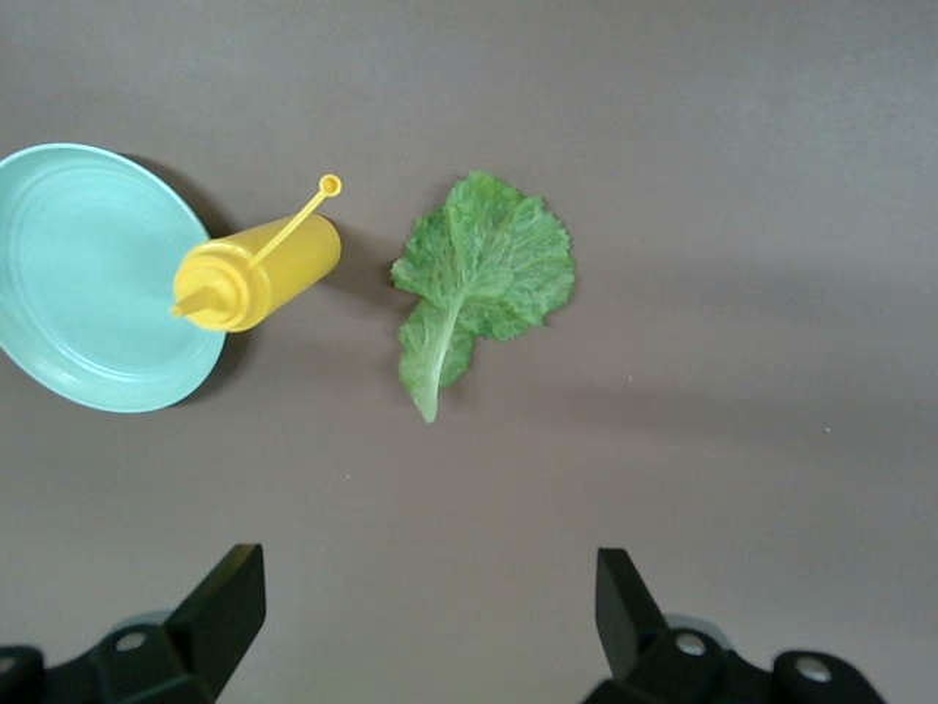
If a spotlight crossed the photo starting at the right edge, would it light the mint-green plate near (x=95, y=233) before or after lighting the centre?
After.

If the mint-green plate near (x=95, y=233) were nudged toward the picture's centre line, which way would it travel, left or right?
Right.

From the camera's view, to which side is the gripper displaced from the yellow squeeze bottle near (x=239, y=277), left or right?
Right.

